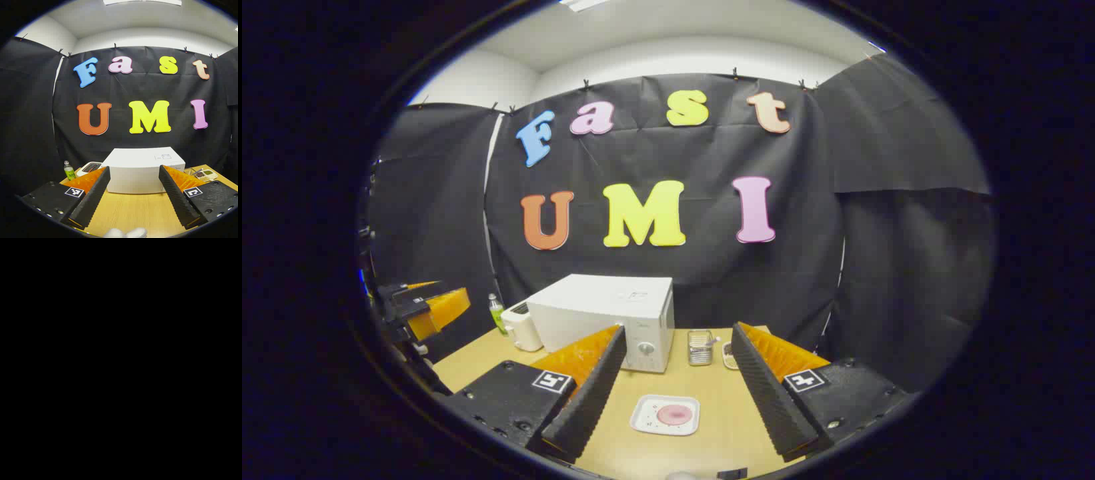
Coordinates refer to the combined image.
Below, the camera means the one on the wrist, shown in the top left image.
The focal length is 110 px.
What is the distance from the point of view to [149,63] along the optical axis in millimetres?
826

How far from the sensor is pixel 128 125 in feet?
2.739

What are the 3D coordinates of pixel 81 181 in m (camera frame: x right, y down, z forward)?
(-0.049, 0.082, 0.101)

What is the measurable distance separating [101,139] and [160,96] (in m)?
0.628

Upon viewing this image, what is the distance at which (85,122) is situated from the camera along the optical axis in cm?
85.2

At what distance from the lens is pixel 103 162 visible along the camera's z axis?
0.455 m

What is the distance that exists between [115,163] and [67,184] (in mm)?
384

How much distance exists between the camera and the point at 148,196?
400 mm

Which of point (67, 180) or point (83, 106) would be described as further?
point (83, 106)

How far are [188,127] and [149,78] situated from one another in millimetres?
589

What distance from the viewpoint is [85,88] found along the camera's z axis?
2.896ft

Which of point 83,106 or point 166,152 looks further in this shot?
point 83,106

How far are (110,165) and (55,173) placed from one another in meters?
0.730

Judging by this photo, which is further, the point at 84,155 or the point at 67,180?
the point at 84,155

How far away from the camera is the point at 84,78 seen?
2.896ft

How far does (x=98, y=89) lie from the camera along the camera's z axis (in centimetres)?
87.4

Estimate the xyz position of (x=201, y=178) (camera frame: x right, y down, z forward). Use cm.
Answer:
(49.6, 43.7, 41.0)
